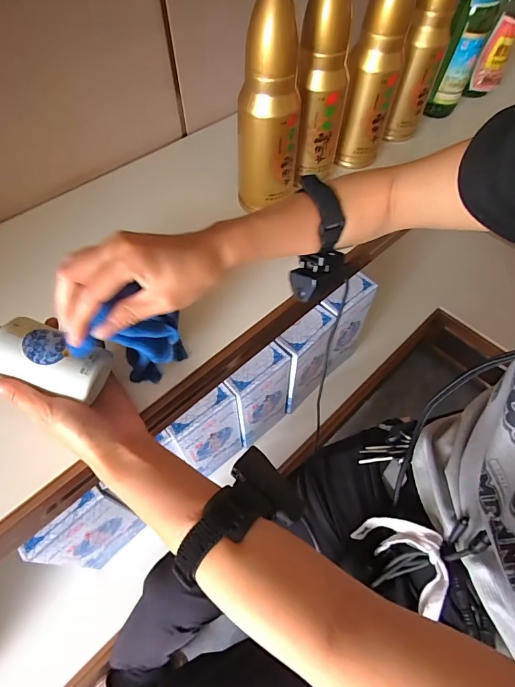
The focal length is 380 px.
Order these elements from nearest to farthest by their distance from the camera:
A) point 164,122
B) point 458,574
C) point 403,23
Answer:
point 458,574 → point 403,23 → point 164,122

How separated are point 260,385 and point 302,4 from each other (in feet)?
2.324

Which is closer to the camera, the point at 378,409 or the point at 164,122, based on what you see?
the point at 164,122

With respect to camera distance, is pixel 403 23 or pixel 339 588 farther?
pixel 403 23

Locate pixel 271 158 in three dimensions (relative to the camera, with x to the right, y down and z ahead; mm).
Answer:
(16, -220, 449)

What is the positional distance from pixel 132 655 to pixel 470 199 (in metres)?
0.842

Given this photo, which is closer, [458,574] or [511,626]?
[511,626]

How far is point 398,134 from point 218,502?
615 millimetres

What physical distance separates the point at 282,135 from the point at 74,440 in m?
0.378

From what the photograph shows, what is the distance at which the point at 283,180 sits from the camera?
481 millimetres

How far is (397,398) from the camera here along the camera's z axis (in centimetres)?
112.8

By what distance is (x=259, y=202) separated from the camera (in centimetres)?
50.6

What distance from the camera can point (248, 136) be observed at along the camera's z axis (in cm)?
43.7

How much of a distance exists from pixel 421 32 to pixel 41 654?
1.228 m

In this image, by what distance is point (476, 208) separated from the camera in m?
0.285

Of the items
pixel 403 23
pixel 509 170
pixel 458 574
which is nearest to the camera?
pixel 509 170

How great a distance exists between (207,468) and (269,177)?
23.29 inches

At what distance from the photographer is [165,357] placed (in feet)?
1.205

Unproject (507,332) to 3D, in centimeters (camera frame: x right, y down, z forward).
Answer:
(86.9, -3.9, 132.5)

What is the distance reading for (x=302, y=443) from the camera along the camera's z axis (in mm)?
902

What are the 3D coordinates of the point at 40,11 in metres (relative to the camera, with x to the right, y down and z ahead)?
(-0.227, -0.347, 0.394)

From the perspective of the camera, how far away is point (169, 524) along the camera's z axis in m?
0.291

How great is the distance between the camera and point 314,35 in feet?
1.451
